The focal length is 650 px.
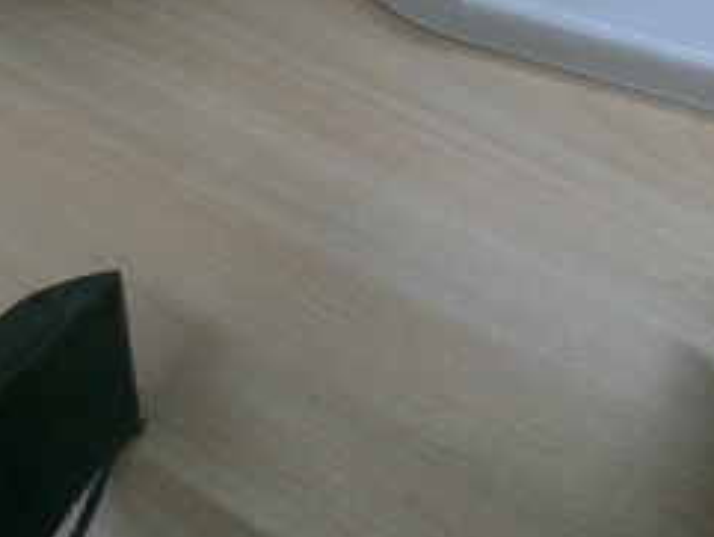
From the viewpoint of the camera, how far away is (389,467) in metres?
0.09

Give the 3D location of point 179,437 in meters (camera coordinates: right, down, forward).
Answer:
(-0.026, 0.025, 0.097)

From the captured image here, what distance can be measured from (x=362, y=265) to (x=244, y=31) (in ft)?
0.19

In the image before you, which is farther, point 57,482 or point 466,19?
point 466,19

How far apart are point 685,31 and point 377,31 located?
5.9 centimetres

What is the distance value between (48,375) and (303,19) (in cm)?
9.4

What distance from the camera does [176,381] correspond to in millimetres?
101

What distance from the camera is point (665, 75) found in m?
0.12

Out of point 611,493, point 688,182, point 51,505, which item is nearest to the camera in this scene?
point 51,505

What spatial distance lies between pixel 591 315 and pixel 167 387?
67 millimetres

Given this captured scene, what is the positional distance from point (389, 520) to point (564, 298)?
0.145 feet

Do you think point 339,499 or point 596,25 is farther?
point 596,25

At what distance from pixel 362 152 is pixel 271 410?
0.05m

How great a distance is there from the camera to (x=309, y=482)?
0.09 meters

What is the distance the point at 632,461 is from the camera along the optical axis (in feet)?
0.30

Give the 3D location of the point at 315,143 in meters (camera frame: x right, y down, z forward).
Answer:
(-0.008, -0.023, 0.119)

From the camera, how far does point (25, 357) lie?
0.06 meters

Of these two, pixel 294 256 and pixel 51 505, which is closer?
pixel 51 505

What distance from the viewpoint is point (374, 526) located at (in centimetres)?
9.0

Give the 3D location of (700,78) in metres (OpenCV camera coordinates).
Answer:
(0.063, -0.035, 0.114)

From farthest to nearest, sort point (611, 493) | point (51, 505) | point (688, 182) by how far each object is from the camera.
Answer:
point (688, 182), point (611, 493), point (51, 505)

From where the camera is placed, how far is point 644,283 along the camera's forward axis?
10.4 cm

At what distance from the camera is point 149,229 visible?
11.3 centimetres
